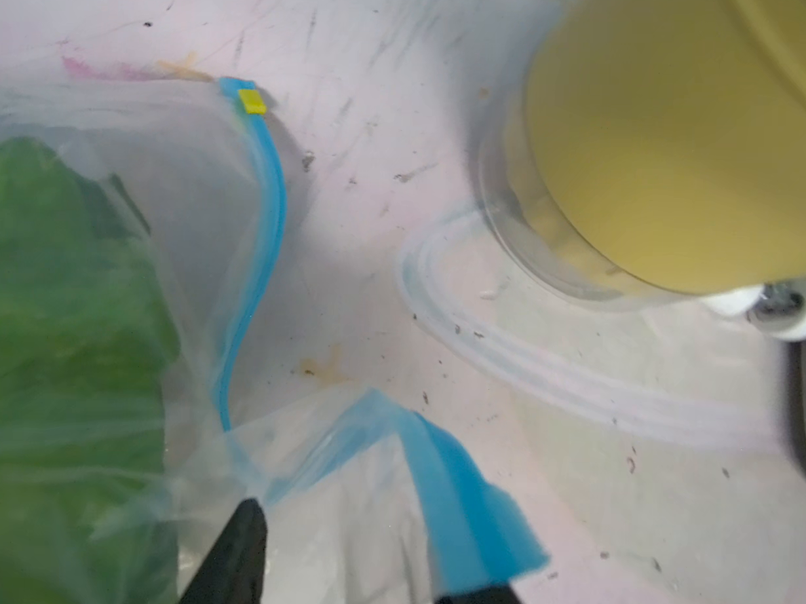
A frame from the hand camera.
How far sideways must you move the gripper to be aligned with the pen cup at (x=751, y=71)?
7.5 centimetres to the right

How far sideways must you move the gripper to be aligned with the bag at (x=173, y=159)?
6.8 centimetres to the left

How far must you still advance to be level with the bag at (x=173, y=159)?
11.0 centimetres

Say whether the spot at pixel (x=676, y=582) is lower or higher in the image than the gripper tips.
lower

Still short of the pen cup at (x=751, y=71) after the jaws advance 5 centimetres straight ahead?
no

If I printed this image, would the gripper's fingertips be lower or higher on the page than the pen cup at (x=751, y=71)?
lower

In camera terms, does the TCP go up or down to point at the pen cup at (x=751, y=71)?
up

